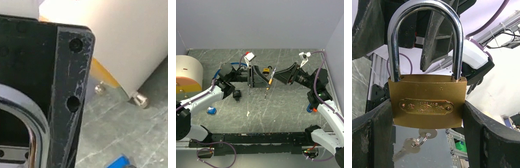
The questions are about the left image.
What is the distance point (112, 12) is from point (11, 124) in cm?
40.7

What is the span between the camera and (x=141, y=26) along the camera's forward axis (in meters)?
0.629

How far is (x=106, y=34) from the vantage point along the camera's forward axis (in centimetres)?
60.9

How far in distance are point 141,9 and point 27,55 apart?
43.6 cm

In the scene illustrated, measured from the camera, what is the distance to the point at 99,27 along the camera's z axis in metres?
0.606

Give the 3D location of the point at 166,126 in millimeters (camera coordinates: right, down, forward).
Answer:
(142, 75, 642)

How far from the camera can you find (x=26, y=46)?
0.219 meters

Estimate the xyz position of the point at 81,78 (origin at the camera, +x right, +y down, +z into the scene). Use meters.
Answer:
(-0.002, -0.003, 0.211)

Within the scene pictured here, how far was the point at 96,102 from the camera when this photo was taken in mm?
849

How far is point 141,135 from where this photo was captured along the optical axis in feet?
2.204

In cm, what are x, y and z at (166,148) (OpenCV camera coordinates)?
(13.6, 10.6, 60.8)

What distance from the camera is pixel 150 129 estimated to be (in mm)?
666

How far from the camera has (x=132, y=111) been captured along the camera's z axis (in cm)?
73.7

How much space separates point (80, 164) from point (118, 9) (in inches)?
12.45

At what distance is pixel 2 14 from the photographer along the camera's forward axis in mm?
229
